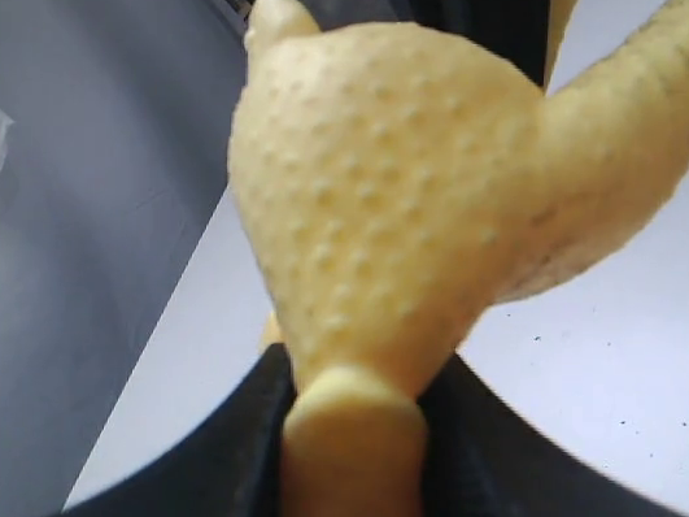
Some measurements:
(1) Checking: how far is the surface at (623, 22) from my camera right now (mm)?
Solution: approx. 470 mm
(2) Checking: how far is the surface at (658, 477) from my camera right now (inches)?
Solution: approx. 10.8 in
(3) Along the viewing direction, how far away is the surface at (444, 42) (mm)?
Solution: approx. 100 mm
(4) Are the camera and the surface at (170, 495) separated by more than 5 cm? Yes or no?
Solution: yes
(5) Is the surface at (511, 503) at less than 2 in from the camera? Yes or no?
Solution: no
